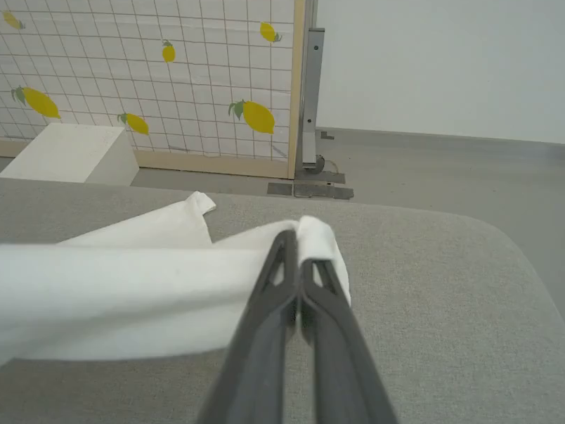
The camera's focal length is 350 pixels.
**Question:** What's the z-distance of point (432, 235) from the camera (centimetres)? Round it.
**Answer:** Maybe 43 centimetres.

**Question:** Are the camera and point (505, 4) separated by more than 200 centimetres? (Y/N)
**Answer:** N

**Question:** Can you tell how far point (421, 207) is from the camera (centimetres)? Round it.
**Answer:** Looks like 97 centimetres.

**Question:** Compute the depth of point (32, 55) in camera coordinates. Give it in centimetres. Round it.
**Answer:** It's roughly 83 centimetres from the lens.

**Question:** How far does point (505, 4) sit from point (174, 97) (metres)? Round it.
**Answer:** Roughly 0.84 metres.

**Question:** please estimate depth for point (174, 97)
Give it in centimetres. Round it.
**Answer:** Its depth is about 88 centimetres.

